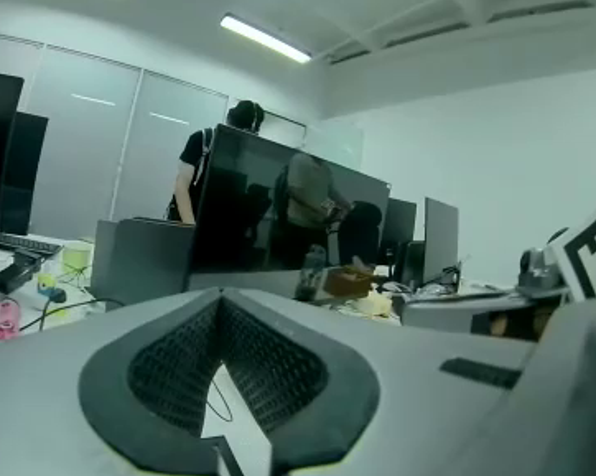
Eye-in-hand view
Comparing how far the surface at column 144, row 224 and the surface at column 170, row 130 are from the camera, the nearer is the surface at column 144, row 224.
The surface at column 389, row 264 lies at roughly 1422 mm from the camera.
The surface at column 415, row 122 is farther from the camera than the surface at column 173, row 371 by 2695 mm.
